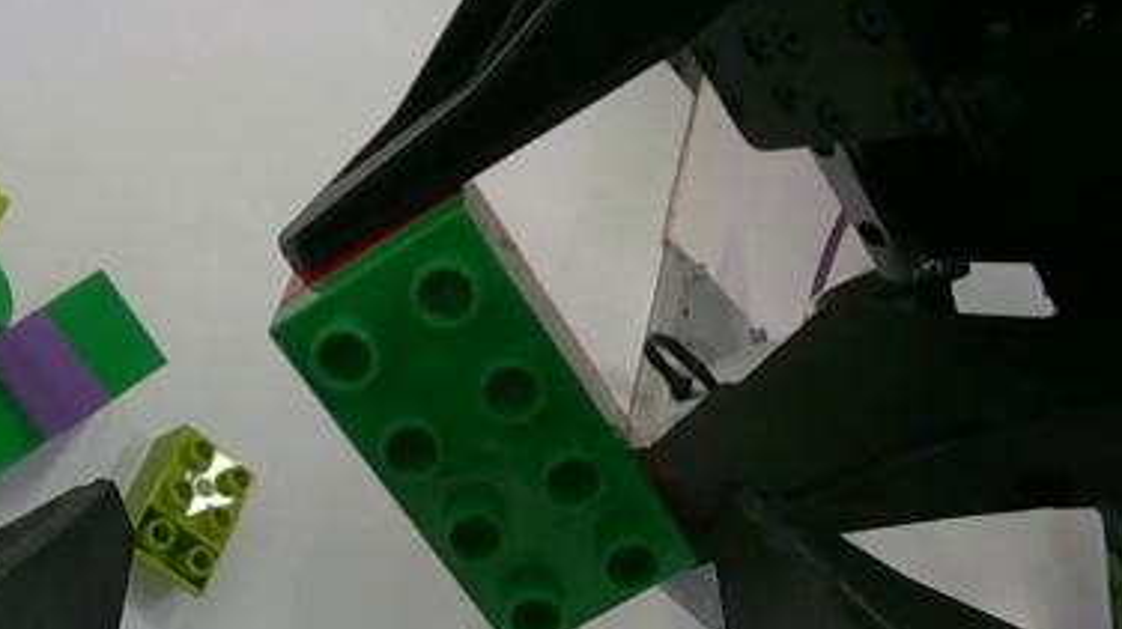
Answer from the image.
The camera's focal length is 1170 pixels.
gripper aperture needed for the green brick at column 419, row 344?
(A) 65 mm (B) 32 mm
B
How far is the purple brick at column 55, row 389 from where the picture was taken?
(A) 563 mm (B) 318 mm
B
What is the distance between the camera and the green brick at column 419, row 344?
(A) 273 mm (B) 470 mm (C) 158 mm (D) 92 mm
C
